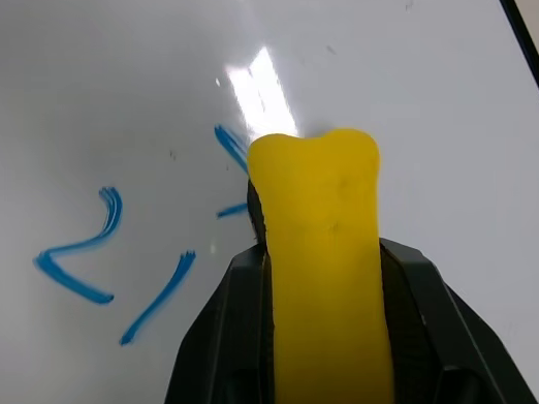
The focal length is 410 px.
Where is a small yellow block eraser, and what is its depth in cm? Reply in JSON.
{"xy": [316, 184], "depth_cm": 9.0}
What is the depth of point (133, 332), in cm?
10.9
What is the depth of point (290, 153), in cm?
9.1
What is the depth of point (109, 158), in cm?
11.3
